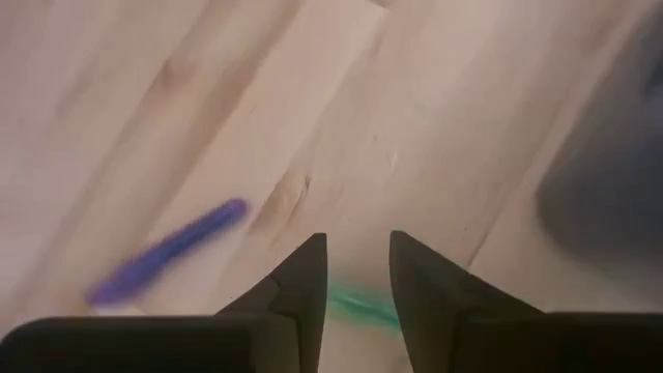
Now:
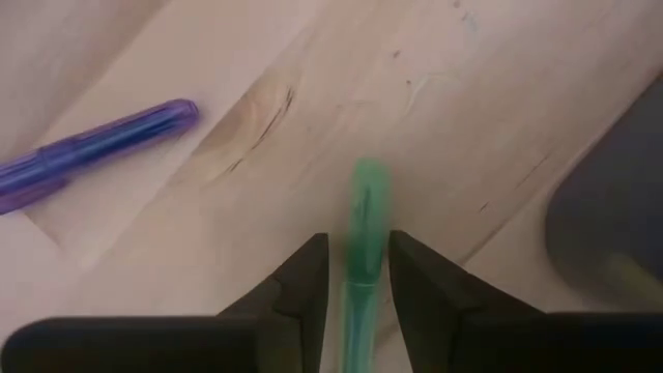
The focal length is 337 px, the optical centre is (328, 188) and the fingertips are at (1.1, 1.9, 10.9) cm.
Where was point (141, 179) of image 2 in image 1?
[212, 260]
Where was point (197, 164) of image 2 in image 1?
[251, 240]
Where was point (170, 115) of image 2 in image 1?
[227, 211]
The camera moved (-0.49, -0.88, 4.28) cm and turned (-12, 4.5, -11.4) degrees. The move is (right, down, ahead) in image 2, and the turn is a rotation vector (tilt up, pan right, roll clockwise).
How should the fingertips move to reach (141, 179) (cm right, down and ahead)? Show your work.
Same point in image 1: (212, 260)
Lens distortion: small
Without the rotation = (212, 260) rotated by (12, -4.5, 11.4) degrees = (178, 163)
Disparity in x = 178 − 141 = 37 px
Pixels from centre = 178 − 328 = -150 px
Depth = (focal length × move right − pixels from centre × move ahead) ÷ disparity = (337 × (-0.49) − (-150) × 4.28) ÷ 37 = (-165.13 − (-642)) ÷ 37 = 476.87 ÷ 37 = 12.9 cm
Right of the camera = (x − centre x) × depth ÷ focal length = (141 − 328) × 12.9 ÷ 337 = -7.2 cm
Down from the camera = (y − centre y) × depth ÷ focal length = (179 − 188) × 12.9 ÷ 337 = -0.3 cm
From the fingertips = (right, down, depth) − fingertips = (-7.2, -0.3, 12.9) − (1.1, 1.9, 10.9) = (-8.3, -2.2, 2.0) cm
Would closing now pinch that exact spot? no
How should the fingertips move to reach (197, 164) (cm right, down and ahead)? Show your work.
Same point in image 1: (251, 240)
Lens distortion: small
Without the rotation = (251, 240) rotated by (12, -4.5, 11.4) degrees = (221, 151)
Disparity in x = 221 − 197 = 24 px
Pixels from centre = 221 − 328 = -107 px
Depth = (focal length × move right − pixels from centre × move ahead) ÷ disparity = (337 × (-0.49) − (-107) × 4.28) ÷ 24 = (-165.13 − (-457.96)) ÷ 24 = 292.83 ÷ 24 = 12.2 cm
Right of the camera = (x − centre x) × depth ÷ focal length = (197 − 328) × 12.2 ÷ 337 = -4.7 cm
Down from the camera = (y − centre y) × depth ÷ focal length = (164 − 188) × 12.2 ÷ 337 = -0.9 cm
From the fingertips = (right, down, depth) − fingertips = (-4.7, -0.9, 12.2) − (1.1, 1.9, 10.9) = (-5.8, -2.8, 1.3) cm
Would closing now pinch that exact spot? no
